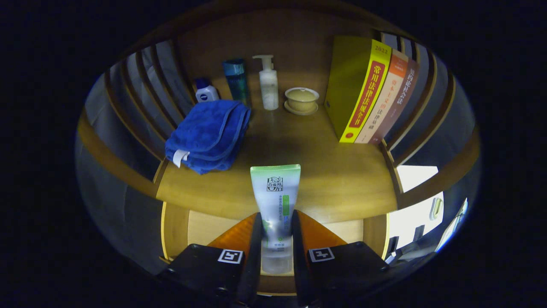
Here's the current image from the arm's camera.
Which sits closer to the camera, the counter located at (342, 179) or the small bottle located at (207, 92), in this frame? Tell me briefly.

I'd say the counter.

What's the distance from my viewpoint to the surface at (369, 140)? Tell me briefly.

Looks like 11 in.

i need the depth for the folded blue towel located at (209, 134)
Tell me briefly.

I'd say 9 in.

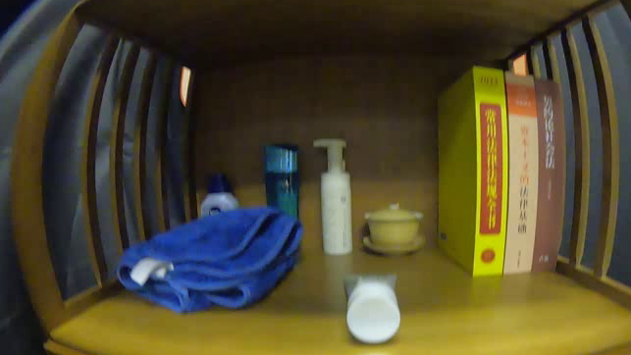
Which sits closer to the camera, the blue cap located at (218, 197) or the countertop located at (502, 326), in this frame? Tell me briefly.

I'd say the countertop.

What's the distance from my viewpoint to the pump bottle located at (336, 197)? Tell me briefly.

Looks like 18 in.

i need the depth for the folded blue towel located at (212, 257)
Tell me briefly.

I'd say 11 in.

